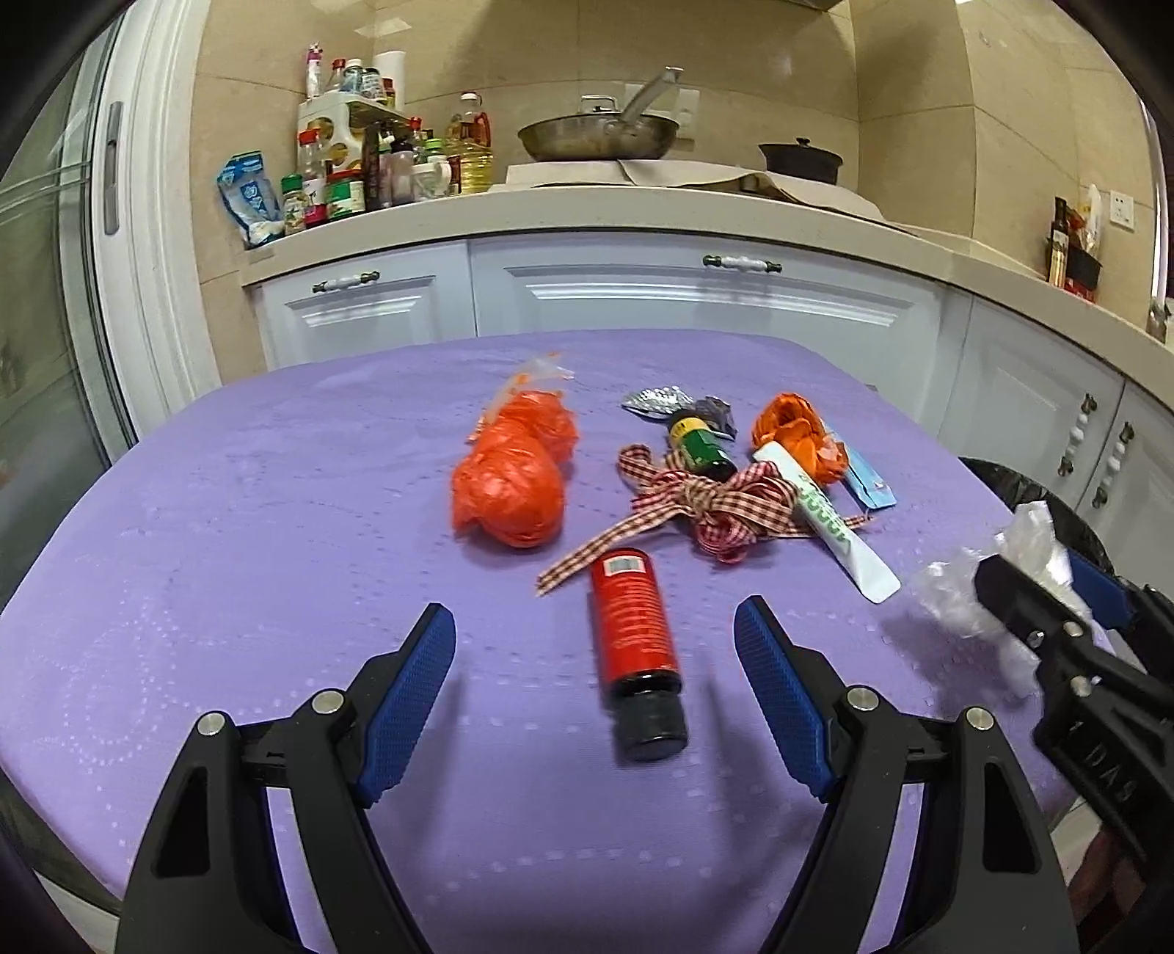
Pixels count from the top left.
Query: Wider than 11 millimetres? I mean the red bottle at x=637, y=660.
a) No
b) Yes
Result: b) Yes
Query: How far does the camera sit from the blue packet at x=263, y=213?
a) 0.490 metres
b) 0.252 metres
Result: a) 0.490 metres
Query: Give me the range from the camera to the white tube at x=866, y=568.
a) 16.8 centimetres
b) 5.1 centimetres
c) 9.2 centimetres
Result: a) 16.8 centimetres
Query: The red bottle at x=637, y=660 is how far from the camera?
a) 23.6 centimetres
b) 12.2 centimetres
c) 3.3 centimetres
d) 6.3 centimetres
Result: b) 12.2 centimetres
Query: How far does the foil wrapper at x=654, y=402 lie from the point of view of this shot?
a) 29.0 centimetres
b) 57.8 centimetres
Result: a) 29.0 centimetres
